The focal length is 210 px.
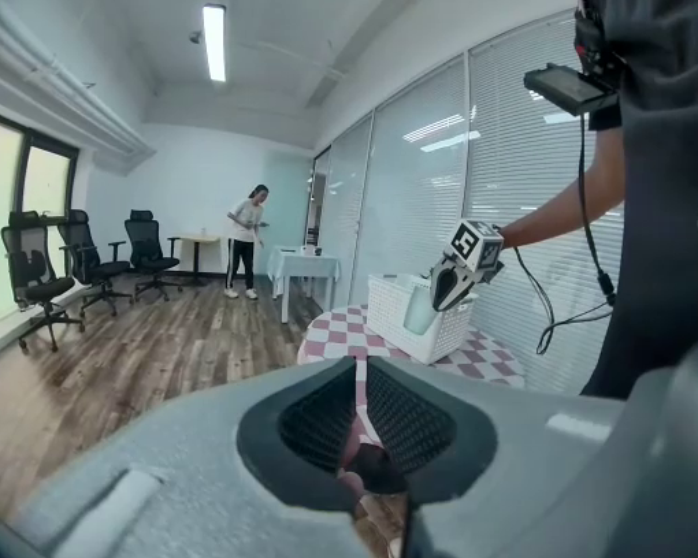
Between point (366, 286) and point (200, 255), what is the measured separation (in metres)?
2.935

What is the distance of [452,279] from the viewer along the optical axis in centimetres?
40.7

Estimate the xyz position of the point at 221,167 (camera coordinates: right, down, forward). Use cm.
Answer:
(-216.1, -179.0, 287.1)

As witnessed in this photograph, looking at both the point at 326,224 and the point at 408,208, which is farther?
the point at 326,224

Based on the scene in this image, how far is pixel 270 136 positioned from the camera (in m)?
3.057

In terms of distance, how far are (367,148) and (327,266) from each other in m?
1.334

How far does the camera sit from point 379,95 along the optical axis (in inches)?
63.55

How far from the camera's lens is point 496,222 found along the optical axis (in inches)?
32.40

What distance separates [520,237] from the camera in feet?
1.018

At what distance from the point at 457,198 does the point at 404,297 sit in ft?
2.437

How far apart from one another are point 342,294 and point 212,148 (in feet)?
10.564

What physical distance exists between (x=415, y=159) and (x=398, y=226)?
50.8 centimetres

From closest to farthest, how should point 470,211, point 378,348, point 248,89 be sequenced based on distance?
point 378,348
point 470,211
point 248,89

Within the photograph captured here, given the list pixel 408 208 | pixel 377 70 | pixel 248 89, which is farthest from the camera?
pixel 248 89

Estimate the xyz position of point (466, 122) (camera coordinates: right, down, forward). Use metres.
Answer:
(0.668, -0.898, 0.882)

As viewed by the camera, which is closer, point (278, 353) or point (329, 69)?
point (278, 353)

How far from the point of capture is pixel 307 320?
2.425 meters

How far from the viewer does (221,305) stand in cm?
240.2

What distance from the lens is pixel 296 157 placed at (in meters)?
3.365

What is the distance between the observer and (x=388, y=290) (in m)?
0.712

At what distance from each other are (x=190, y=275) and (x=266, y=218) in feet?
5.292

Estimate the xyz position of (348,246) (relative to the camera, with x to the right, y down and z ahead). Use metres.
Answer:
(-0.010, -0.340, 2.165)

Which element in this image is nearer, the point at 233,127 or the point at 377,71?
the point at 377,71
